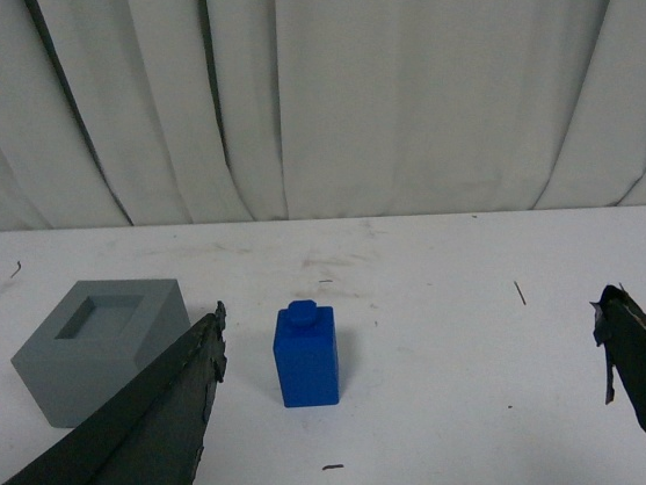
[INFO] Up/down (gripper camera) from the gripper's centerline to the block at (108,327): Down.
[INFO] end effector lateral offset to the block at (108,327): Left by 0.205 m.
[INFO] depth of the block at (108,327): 0.365 m.
